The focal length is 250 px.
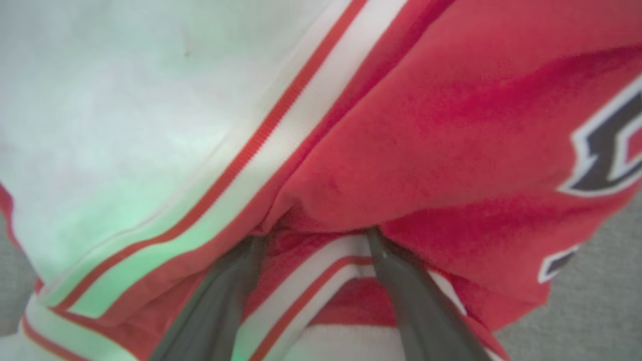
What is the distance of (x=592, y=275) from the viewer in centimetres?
7.0

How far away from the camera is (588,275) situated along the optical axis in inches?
2.76

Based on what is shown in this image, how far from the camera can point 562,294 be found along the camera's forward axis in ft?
0.233

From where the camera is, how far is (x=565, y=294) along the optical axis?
7.1 centimetres

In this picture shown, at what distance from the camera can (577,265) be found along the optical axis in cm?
7.1

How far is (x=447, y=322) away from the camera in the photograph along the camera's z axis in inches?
2.27

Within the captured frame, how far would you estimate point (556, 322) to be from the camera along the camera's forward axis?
0.071m

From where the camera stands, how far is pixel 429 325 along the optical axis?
0.195ft
